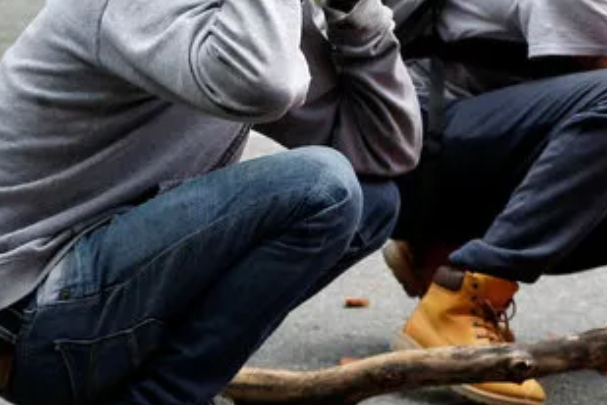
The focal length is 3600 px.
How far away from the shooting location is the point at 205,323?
5705 mm

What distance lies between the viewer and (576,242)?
23.4ft

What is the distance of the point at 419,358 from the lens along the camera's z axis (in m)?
6.63

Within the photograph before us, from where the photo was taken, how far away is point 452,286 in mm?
7294

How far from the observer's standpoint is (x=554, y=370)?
671 centimetres

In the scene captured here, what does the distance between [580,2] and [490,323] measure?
704mm

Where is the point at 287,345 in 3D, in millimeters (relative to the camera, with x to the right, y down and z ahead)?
(-33, 301, 7628)

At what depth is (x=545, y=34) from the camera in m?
7.10

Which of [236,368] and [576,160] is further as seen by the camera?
[576,160]

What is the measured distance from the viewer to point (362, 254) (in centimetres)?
622

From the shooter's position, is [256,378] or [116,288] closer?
[116,288]

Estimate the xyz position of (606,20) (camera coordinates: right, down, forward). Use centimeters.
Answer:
(60, -36, 709)

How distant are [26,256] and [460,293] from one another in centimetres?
179

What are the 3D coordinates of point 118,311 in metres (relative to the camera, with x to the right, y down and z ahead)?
(-0.29, 0.17, 5.65)

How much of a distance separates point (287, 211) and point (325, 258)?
15 cm

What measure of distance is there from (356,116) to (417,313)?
110cm

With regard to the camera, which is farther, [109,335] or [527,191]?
[527,191]

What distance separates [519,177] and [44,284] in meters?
1.86

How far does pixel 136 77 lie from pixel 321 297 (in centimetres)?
291

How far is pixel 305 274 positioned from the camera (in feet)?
18.8

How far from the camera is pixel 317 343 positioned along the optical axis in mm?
7688
